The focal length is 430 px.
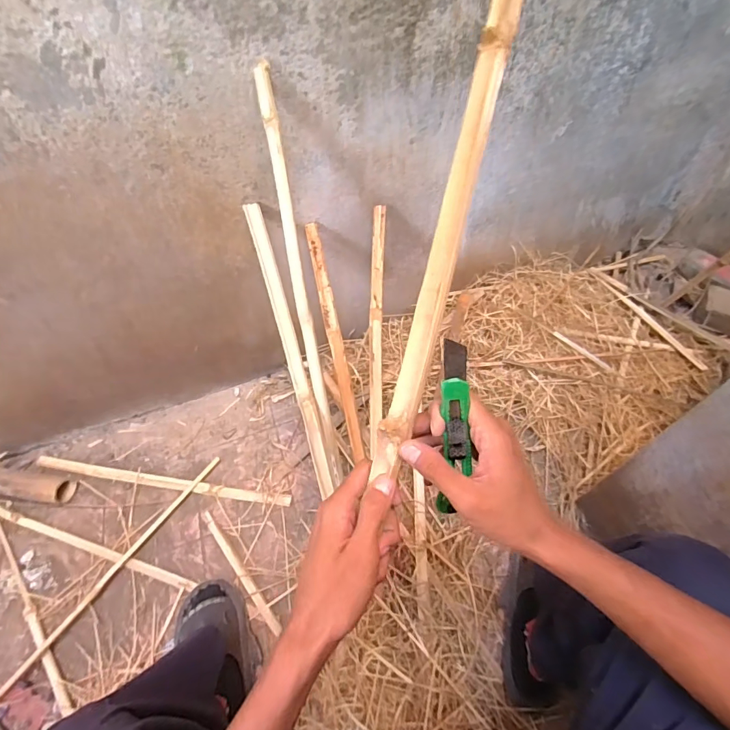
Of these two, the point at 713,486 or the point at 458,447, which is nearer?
the point at 458,447

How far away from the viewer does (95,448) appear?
1.089 meters

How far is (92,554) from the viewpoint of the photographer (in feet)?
3.173

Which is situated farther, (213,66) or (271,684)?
(213,66)

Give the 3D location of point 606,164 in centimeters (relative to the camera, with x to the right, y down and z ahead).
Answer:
(58.2, -48.3, 95.7)

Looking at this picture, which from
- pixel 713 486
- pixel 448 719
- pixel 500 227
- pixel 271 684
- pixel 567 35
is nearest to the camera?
pixel 271 684

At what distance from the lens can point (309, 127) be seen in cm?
66.4

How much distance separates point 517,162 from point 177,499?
3.431 ft

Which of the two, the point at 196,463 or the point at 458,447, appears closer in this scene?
the point at 458,447

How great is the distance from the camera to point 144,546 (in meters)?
0.968

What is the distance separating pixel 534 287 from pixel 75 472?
119.7cm

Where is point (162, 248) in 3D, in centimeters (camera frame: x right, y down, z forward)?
(-36.2, -21.5, 77.1)

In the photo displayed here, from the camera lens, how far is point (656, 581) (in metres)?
0.351

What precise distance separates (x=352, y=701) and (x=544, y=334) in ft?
2.735

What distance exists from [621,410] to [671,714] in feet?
2.242

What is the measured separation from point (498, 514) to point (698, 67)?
1.068 meters

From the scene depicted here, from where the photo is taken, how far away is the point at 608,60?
733mm

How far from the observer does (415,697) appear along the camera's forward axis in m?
0.745

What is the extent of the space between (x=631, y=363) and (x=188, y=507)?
43.23 inches

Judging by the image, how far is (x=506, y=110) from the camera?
0.732m

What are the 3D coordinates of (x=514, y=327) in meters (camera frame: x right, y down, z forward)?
(0.373, -0.098, 1.040)

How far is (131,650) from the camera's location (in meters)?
0.866

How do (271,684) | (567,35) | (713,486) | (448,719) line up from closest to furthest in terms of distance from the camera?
1. (271,684)
2. (713,486)
3. (567,35)
4. (448,719)
